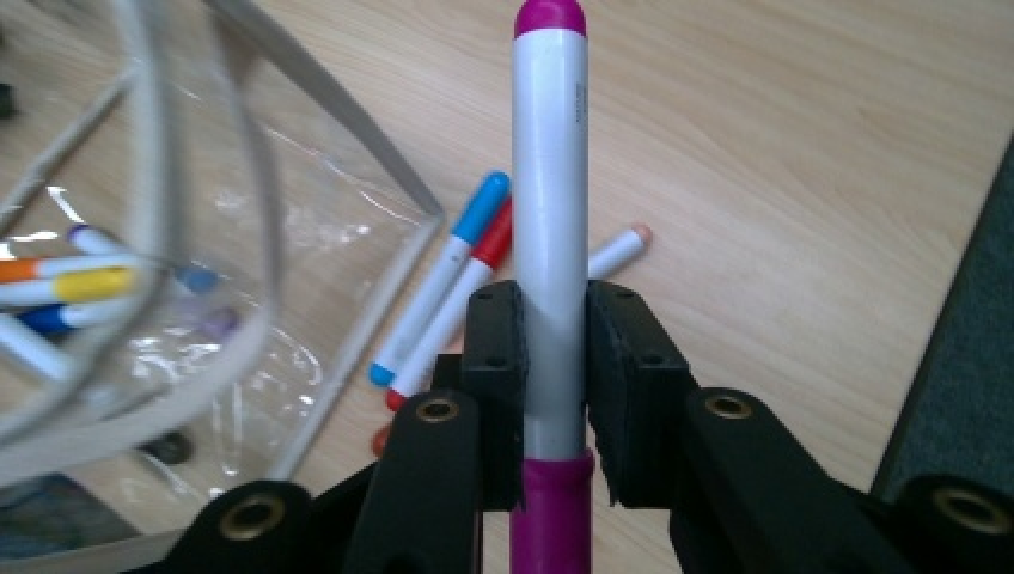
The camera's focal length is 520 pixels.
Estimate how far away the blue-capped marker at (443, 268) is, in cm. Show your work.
Actual span ≈ 13.3 cm
Opposite edges: (376, 380), (503, 172)
Apparent span = √((503 − 376)² + (380 − 172)²) = 244 px
Depth = focal length × actual span ÷ apparent span = 520 × 13.3 ÷ 244 = 28.3 cm
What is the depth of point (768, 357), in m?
0.272
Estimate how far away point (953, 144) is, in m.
0.299
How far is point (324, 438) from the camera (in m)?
0.274
